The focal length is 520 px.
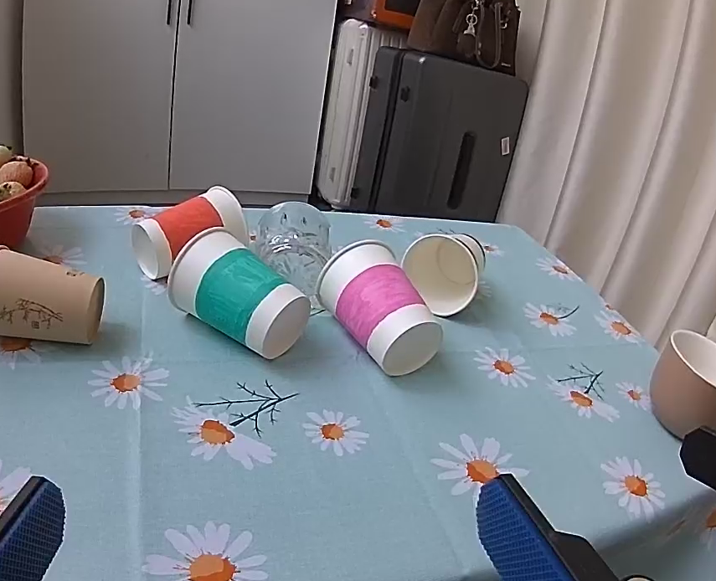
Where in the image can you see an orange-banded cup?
(188,228)

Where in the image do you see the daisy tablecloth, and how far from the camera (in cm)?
(272,474), 28.5 cm

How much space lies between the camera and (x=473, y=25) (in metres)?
1.23

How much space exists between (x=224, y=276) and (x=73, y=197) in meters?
1.49

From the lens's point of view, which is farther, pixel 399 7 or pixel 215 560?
pixel 399 7

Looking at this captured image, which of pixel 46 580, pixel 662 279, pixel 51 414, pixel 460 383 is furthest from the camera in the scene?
pixel 662 279

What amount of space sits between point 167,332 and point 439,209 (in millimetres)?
1138

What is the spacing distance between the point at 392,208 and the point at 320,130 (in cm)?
50.8

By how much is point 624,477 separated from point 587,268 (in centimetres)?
98.0

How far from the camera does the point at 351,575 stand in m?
0.23

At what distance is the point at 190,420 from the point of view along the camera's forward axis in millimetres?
307

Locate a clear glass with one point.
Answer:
(293, 239)

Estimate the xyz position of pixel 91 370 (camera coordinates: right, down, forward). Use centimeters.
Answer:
(-18.4, 5.4, 32.3)

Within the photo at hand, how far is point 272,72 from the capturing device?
62.00 inches

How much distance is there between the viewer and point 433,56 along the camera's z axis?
1222mm

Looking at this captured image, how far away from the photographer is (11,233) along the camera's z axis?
1.358ft

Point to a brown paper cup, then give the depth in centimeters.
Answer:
(39,308), 30.8 centimeters

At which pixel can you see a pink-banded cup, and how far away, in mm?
(381,308), 377 mm

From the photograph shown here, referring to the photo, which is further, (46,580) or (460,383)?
(460,383)

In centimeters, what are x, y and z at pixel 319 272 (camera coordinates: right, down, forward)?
(-3.2, -1.5, 42.9)

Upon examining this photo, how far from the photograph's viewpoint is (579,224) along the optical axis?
4.019ft

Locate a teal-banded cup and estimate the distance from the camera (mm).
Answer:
[243, 304], 353 mm

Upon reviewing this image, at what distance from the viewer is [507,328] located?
49.5 cm
